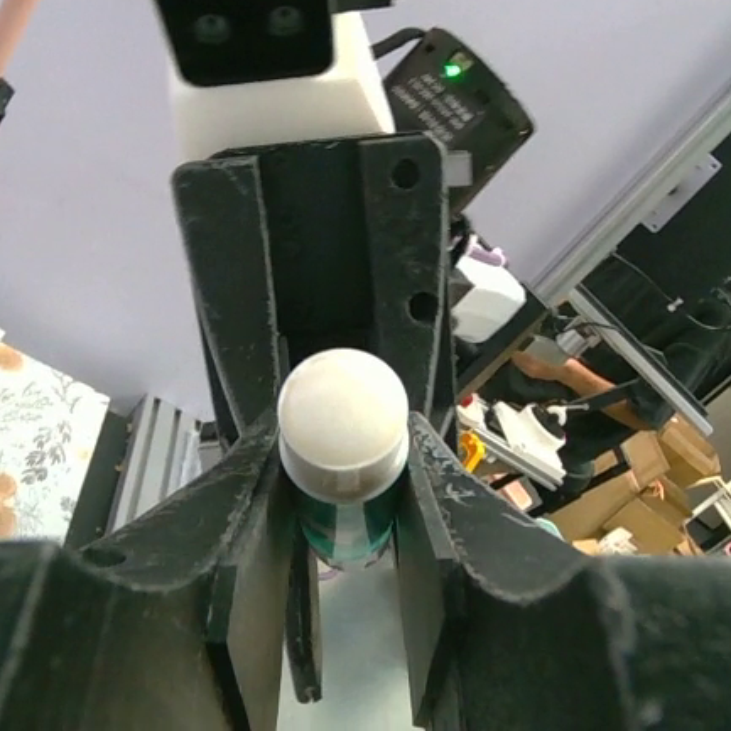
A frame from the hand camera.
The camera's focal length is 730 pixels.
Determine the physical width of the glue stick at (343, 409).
1.8 cm
